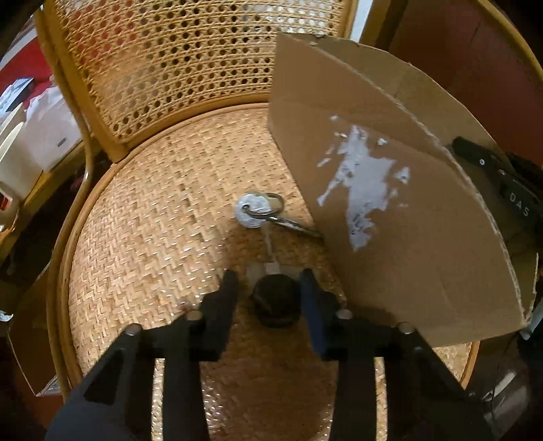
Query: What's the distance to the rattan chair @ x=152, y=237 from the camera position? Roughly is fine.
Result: 146 mm
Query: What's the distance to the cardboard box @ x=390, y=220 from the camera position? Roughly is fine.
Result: 85 mm
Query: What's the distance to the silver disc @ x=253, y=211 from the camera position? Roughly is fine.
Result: 153 mm
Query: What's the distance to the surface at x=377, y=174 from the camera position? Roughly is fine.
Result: 86 mm
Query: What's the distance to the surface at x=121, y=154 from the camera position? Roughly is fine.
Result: 182 mm
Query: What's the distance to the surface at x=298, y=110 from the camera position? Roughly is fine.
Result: 139 mm
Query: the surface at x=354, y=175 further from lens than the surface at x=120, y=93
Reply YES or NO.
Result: NO
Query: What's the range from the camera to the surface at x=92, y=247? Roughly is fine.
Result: 137 mm
